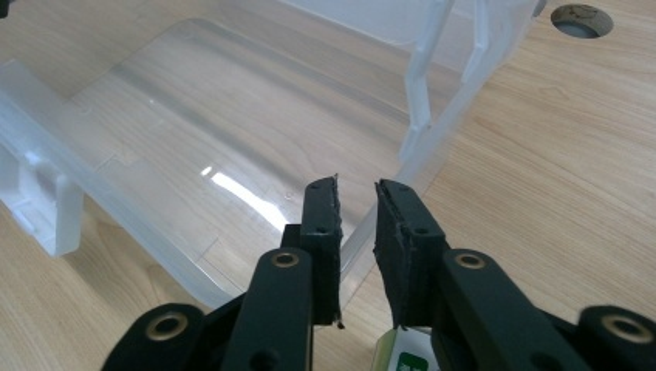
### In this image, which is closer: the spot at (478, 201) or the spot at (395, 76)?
The spot at (478, 201)

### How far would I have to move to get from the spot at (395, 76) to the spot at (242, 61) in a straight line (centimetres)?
About 14.1 cm

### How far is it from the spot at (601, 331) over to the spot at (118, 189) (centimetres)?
About 28.0 cm

